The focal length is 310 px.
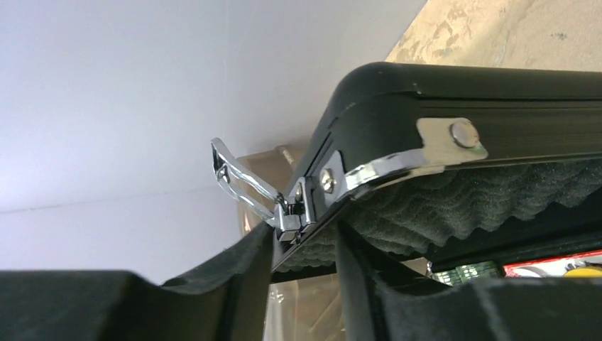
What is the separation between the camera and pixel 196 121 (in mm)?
523

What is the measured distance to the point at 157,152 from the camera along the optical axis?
60.0 cm

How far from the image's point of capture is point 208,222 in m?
0.827

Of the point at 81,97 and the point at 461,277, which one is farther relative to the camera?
the point at 81,97

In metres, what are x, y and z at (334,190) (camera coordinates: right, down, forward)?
(0.007, 0.004, 0.073)

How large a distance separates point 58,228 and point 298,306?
0.706 m

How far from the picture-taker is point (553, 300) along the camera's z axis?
0.032 m

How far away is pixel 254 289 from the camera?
9.4 cm

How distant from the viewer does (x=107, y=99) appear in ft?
1.381

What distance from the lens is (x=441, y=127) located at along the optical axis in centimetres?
6.5

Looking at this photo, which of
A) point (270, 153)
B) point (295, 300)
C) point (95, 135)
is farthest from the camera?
point (270, 153)

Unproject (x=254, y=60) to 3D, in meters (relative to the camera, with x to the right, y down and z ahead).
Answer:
(-0.070, -0.152, 0.409)

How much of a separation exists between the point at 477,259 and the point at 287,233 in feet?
0.829

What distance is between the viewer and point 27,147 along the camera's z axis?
49.2cm

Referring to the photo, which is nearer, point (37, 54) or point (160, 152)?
point (37, 54)

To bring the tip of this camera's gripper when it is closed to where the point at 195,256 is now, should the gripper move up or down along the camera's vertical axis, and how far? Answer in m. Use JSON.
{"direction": "down", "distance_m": 0.185}

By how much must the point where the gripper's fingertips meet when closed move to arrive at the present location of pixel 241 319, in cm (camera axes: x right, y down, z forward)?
(-1.5, 1.0, -7.2)

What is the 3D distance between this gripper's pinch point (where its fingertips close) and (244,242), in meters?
0.045

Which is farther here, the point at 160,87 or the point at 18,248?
the point at 18,248

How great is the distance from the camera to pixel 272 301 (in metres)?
0.364

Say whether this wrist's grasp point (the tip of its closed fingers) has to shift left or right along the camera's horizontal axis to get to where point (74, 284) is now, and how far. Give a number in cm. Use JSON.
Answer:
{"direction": "left", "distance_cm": 2.3}

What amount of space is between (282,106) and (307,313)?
333 mm

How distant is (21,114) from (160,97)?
18.3 centimetres

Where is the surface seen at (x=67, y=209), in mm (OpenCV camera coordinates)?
(-595, 87, 759)

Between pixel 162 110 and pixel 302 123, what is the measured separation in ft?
0.833

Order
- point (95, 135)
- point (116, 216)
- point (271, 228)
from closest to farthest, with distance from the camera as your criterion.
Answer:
point (271, 228) < point (95, 135) < point (116, 216)

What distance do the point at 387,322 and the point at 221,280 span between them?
0.129 ft
